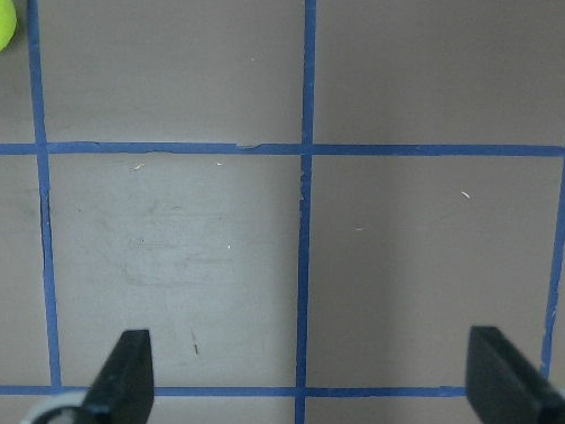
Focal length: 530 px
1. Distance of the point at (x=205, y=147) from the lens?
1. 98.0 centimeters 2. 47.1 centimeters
2. 47.1 centimeters
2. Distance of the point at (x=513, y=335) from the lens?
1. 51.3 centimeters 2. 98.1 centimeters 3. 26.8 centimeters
1. 51.3 centimeters
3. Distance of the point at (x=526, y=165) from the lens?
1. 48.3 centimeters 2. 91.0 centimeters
1. 48.3 centimeters
